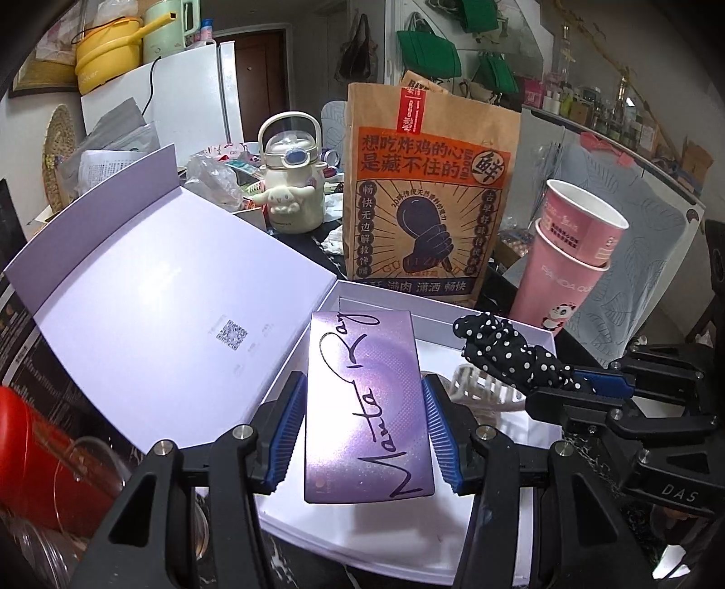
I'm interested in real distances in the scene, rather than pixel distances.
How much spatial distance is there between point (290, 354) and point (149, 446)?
129mm

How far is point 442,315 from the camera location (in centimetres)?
25.6

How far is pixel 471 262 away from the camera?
27.0 cm

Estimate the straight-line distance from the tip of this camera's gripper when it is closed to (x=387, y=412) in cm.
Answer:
2.8

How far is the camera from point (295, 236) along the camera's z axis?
1.416 feet

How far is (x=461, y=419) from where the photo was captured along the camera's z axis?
0.08 metres

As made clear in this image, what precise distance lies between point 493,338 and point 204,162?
391 millimetres

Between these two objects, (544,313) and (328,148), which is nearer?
(544,313)

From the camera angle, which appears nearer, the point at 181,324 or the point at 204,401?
the point at 204,401

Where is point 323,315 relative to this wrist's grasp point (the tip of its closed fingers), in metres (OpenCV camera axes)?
(-0.018, -0.031, 0.002)

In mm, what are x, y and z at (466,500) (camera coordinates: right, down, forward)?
(82, 153, 169)

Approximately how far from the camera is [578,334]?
1.987 ft

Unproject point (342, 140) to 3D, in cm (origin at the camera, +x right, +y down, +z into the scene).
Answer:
(-5.4, -46.5, 67.7)

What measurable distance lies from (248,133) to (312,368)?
3.88 metres

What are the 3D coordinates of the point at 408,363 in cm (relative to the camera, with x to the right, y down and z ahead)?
(2.1, 2.5, 12.0)

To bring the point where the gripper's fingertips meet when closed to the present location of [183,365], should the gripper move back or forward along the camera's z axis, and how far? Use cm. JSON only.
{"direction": "forward", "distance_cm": 3.3}

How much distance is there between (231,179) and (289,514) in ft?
1.29

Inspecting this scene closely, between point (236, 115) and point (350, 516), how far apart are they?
0.98 m

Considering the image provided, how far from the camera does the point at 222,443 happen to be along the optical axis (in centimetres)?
6.9

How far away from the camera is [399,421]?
0.10m

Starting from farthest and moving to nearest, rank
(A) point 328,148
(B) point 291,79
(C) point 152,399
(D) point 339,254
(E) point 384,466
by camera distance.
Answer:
(B) point 291,79, (A) point 328,148, (D) point 339,254, (C) point 152,399, (E) point 384,466

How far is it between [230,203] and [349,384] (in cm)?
33.1

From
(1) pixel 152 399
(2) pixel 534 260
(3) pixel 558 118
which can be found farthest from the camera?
(3) pixel 558 118

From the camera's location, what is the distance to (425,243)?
0.838ft

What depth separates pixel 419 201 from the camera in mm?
229

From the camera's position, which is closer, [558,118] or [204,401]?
[204,401]

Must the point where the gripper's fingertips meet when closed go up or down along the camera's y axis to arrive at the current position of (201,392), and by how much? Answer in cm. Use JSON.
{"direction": "down", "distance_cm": 2.3}
